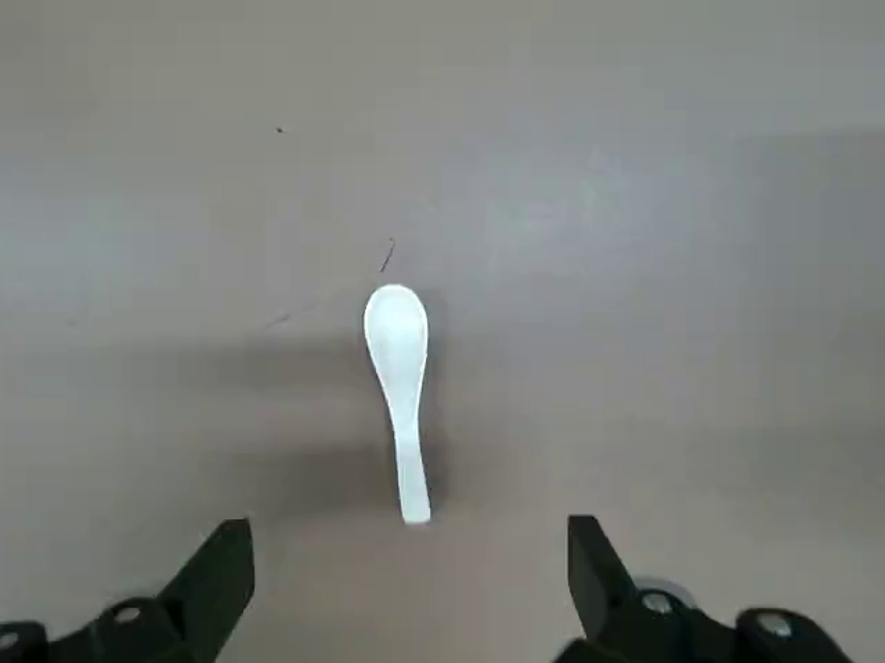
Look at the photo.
how much distance between gripper fingers and the white spoon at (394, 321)
Tell me briefly.

Measured from the fingertips, the white spoon is 16cm away.

